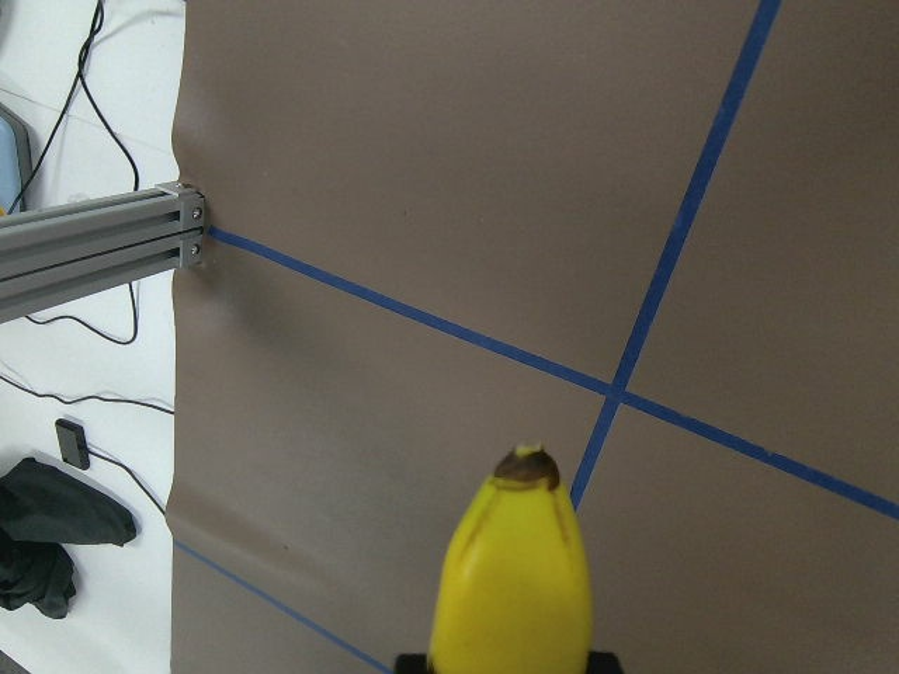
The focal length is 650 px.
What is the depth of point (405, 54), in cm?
43.3
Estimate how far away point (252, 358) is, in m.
0.592
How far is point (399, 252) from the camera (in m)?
0.488
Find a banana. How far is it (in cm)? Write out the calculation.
Location: (513, 614)
Edge pixels: (445, 559), (585, 559)
Size in pixels = 585 - 445 = 140 px
Real size ≈ 3.1 cm
Depth = focal length * real size / size in pixels = 650 * 3.1 / 140 = 14.4 cm
